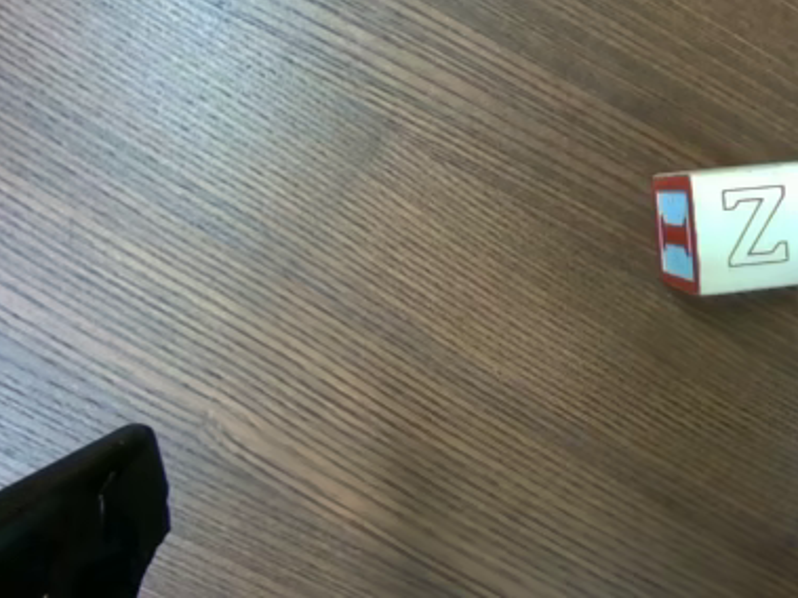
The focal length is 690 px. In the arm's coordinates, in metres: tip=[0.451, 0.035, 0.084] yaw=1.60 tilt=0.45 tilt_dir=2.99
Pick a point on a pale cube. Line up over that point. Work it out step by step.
Pale cube: at (735, 209)
Spot straight below the gripper: (468, 337)
Gap right in the picture: about 0.062 m
Gap up in the picture: about 0.035 m
Picture right, in the arm's axes = (cos(yaw), sin(yaw)) = (cos(1.60), sin(1.60)) = (-0.029, 1.000)
Picture up, in the arm's axes = (-sin(yaw), cos(yaw)) = (-1.000, -0.029)
Move = gap right * picture right + gap up * picture up = 0.062 * (-0.029, 1.000) + 0.035 * (-1.000, -0.029) = (-0.037, 0.061) m
Target = tip + move = (0.451, 0.035) + (-0.037, 0.061) = (0.414, 0.096) m
Length of the move = sqrt((-0.037)^2 + 0.061^2) = 0.071 m
Lined up already (within 0.02 m)? 0.071 >= 0.02, so no
